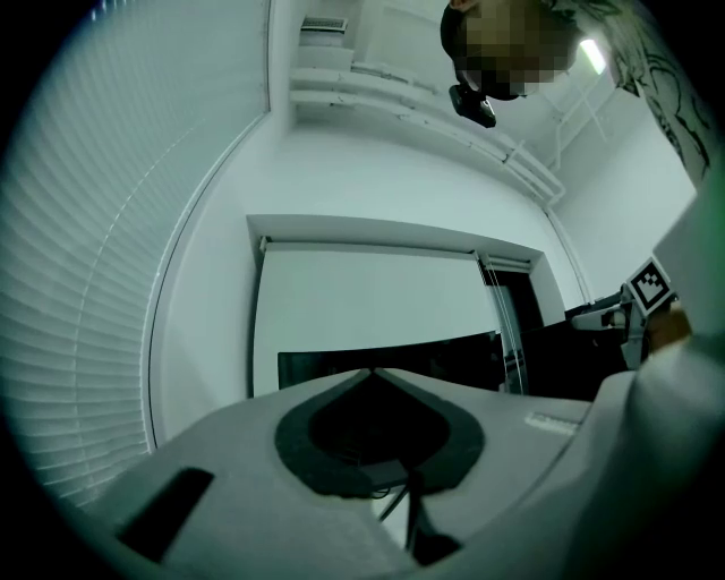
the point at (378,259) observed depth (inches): 33.3
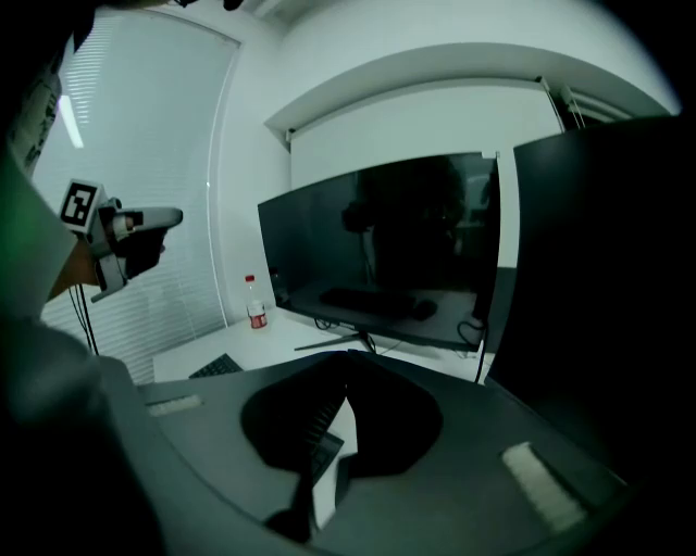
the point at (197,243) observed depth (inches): 20.9
